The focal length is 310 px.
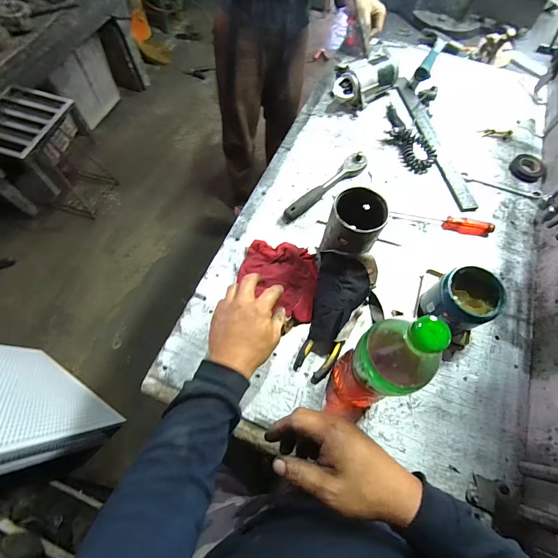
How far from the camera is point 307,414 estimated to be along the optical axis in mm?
339

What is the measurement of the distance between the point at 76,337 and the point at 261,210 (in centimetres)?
121.4

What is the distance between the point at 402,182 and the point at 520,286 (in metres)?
0.31

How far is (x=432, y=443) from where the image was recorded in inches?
18.45

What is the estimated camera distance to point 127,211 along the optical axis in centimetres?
168.1

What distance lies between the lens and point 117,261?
155.4 centimetres

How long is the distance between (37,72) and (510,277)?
1946 millimetres

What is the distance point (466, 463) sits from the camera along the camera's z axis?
459mm

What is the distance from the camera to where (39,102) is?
1354 mm

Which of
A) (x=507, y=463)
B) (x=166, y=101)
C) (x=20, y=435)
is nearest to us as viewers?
(x=507, y=463)

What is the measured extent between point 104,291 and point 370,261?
1.36 meters

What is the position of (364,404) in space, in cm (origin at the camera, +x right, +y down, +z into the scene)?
(13.4, 19.7, 48.9)

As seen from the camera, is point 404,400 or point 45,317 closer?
point 404,400

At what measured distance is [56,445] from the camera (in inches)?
35.18

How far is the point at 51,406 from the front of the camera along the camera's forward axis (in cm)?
98.9

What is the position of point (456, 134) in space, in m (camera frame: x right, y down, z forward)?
(0.435, -0.354, 0.761)

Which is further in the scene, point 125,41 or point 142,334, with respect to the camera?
point 125,41

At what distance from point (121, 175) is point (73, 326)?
0.84 meters

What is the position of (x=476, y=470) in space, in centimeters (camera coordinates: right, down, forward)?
(28.8, 28.0, 45.5)

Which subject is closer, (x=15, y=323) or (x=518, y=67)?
(x=518, y=67)

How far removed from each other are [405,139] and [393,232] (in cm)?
25.8

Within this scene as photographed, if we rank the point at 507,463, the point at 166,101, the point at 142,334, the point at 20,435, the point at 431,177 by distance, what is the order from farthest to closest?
the point at 166,101, the point at 142,334, the point at 20,435, the point at 431,177, the point at 507,463

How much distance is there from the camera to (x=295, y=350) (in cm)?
52.4
